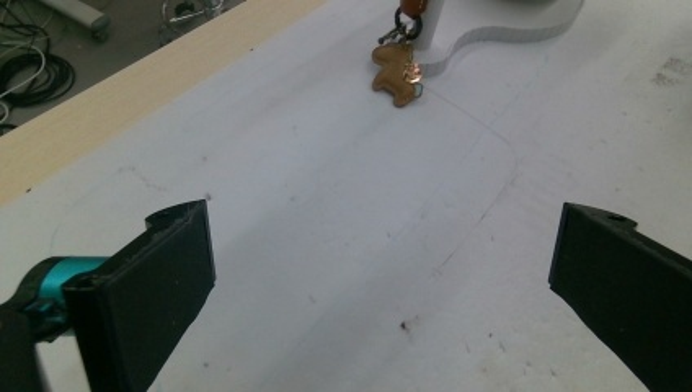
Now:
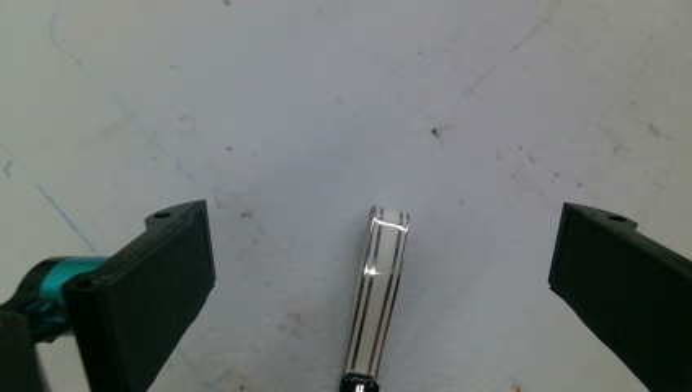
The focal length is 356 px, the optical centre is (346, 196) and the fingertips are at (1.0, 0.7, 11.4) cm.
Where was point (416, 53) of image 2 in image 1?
[386, 235]
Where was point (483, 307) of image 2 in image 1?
out of view
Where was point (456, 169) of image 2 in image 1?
[425, 368]
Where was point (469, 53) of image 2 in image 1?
[437, 228]
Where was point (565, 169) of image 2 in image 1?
[537, 356]
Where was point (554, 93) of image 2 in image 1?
[522, 266]
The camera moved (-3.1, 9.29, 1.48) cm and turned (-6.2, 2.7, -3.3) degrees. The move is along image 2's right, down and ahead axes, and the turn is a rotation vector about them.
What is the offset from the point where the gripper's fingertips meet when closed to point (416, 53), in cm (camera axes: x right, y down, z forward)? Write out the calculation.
In image 1: (386, 235)
Lens distortion: small
With the camera's turn undone = (386, 235) rotated by (6.2, -2.7, 3.3) degrees = (368, 198)
Parallax in y = 198 − 53 = 145 px
Pixels from centre = 198 − 196 = 2 px
Depth = (focal length × move down − pixels from centre × move ahead) ÷ parallax = (356 × 9.29 − 2 × 1.48) ÷ 145 = (3307.24 − 2.96) ÷ 145 = 3304.28 ÷ 145 = 22.8 cm
Right of the camera = (x − centre x) × depth ÷ focal length = (416 − 346) × 22.8 ÷ 356 = 4.5 cm
Down from the camera = (y − centre y) × depth ÷ focal length = (53 − 196) × 22.8 ÷ 356 = -9.2 cm
Offset = (right, down, depth) − fingertips = (4.5, -9.2, 22.8) − (1.0, 0.7, 11.4) = (3.5, -9.9, 11.4) cm
If I closed now, would that point be between the fingertips? no
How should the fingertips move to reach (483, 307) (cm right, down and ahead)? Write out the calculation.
In image 1: out of view, so can't triangulate
Depth ≈ 17.2 cm
Right of the camera = (x − centre x) × depth ÷ focal length = (483 − 346) × 17.2 ÷ 356 = 6.6 cm
Down from the camera = (y − centre y) × depth ÷ focal length = (307 − 196) × 17.2 ÷ 356 = 5.4 cm
Offset = (right, down, depth) − fingertips = (6.6, 5.4, 17.2) − (1.0, 0.7, 11.4) = (5.6, 4.7, 5.8) cm
If I closed now, would that point be between the fingertips? no
